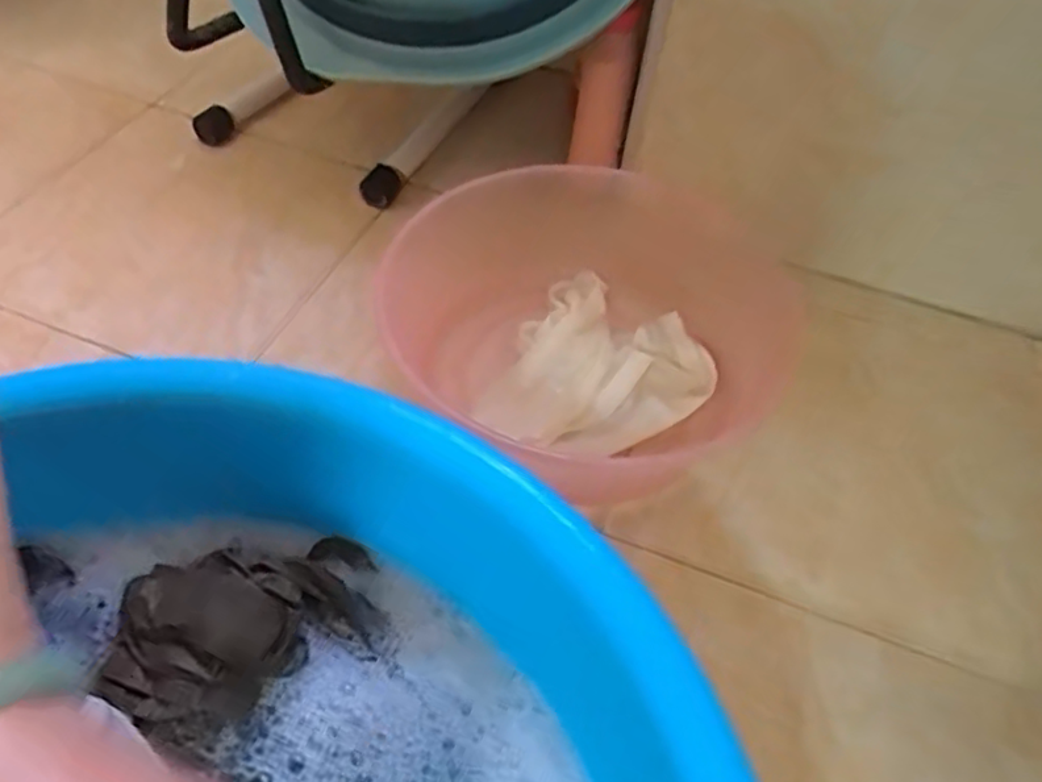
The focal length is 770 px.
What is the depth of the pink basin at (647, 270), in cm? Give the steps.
Opposite edges: (425, 205), (750, 426)
Physical span ≈ 31.9 cm
Span in the image = √((750 − 425)² + (426 − 205)²) = 393 px
Distance = focal length × physical span ÷ span in the image = 770 × 31.9 ÷ 393 = 62.5 cm
